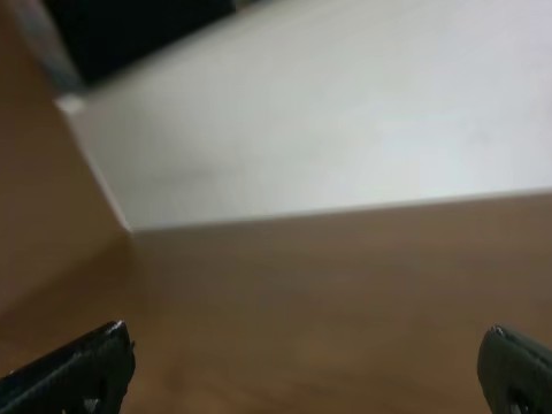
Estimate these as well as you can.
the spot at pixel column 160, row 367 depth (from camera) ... 47 centimeters
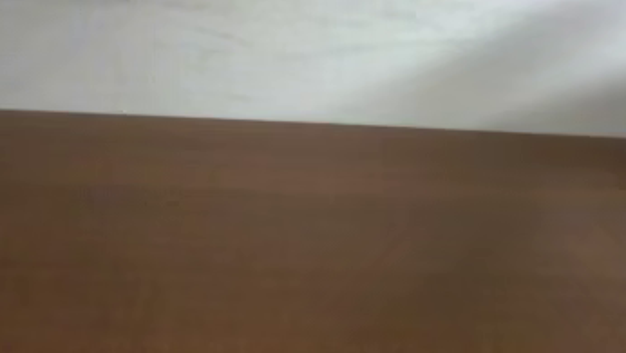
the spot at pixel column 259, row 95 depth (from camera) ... 62 centimeters
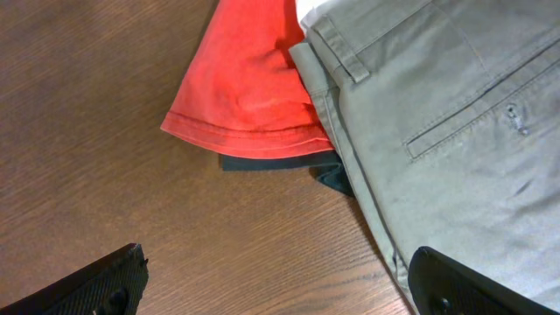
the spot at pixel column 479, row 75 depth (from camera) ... 18 centimeters
